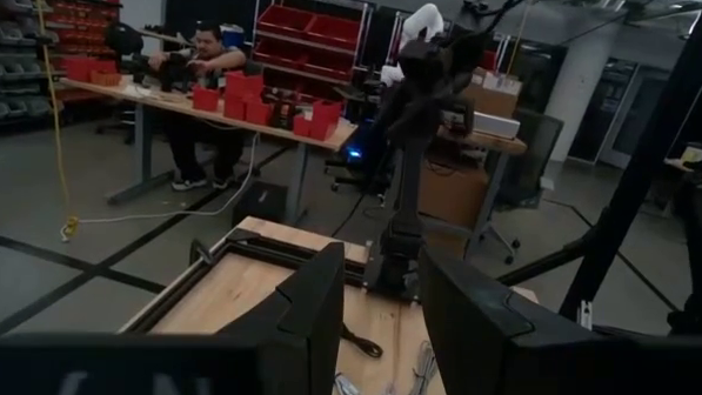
- depth of point (345,357): 0.62 m.
- more distant: point (187,248) or point (159,121): Point (159,121).
- distance from point (345,357) to point (505,93): 2.31 m.
